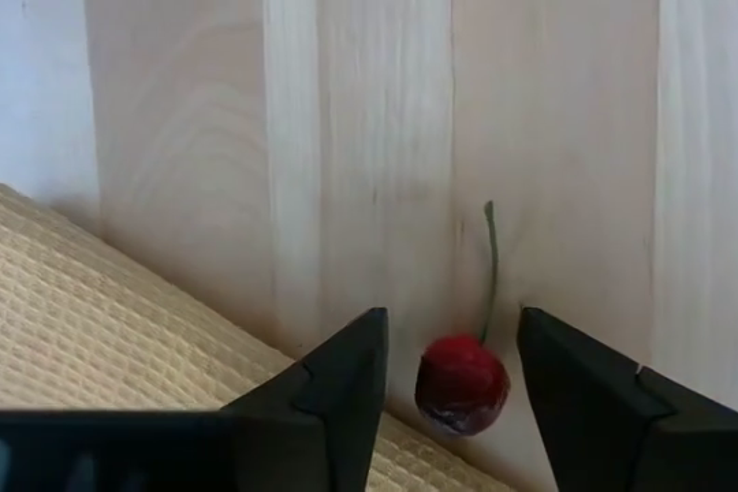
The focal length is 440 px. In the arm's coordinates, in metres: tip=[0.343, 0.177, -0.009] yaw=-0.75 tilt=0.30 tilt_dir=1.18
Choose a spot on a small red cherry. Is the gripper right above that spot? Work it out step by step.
Small red cherry: at (463, 386)
Where the gripper would land: (457, 327)
Gap right in the picture ≈ 0.001 m
Gap up in the picture ≈ -0.010 m
Picture right, in the arm's axes = (cos(yaw), sin(yaw)) = (cos(-0.75), sin(-0.75)) = (0.732, -0.682)
Picture up, in the arm's axes = (-sin(yaw), cos(yaw)) = (0.682, 0.732)
Move = gap right · picture right + gap up · picture up = 0.001 · (0.732, -0.682) + (-0.010) · (0.682, 0.732) = (-0.006, -0.008) m
Goal = tip + move = (0.343, 0.177) + (-0.006, -0.008) = (0.337, 0.169) m
Length of the move = √((-0.006)² + (-0.008)²) = 0.010 m
Lined up (within 0.02 m)? 0.010 < 0.02, so yes
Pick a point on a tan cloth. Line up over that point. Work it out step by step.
Tan cloth: at (112, 340)
Where the gripper would land: (457, 327)
Gap right in the picture ≈ -0.079 m
Gap up in the picture ≈ -0.001 m
Picture right, in the arm's axes = (cos(yaw), sin(yaw)) = (cos(-0.75), sin(-0.75)) = (0.732, -0.682)
Picture up, in the arm's axes = (-sin(yaw), cos(yaw)) = (0.682, 0.732)
Move = gap right · picture right + gap up · picture up = -0.079 · (0.732, -0.682) + (-0.001) · (0.682, 0.732) = (-0.059, 0.053) m
Goal = tip + move = (0.343, 0.177) + (-0.059, 0.053) = (0.284, 0.230) m
Length of the move = √((-0.059)² + 0.053²) = 0.079 m
Already lined up (within 0.02 m)? 0.079 ≥ 0.02, so no
